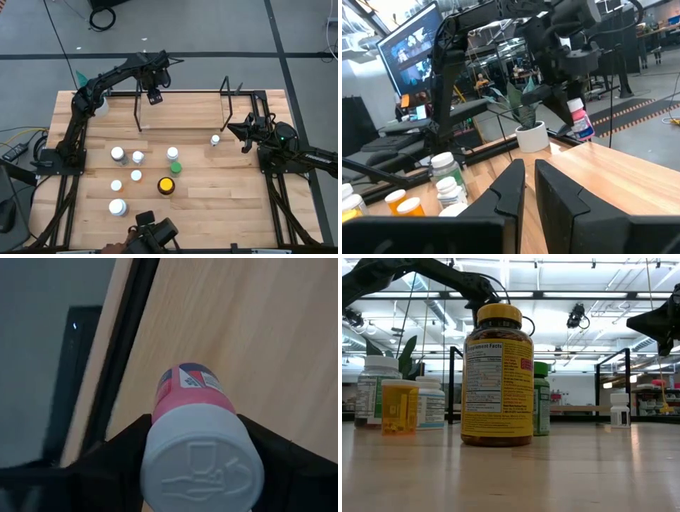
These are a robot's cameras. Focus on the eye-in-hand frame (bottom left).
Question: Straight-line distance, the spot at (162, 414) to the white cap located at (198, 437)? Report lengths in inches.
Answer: about 0.8 in

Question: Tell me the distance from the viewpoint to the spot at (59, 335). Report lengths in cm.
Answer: about 106.7 cm

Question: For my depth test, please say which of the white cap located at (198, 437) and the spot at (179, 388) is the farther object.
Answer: the spot at (179, 388)

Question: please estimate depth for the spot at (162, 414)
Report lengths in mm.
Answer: about 77 mm

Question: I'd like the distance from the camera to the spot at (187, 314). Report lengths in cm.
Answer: about 17.1 cm

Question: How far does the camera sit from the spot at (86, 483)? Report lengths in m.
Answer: about 0.039 m

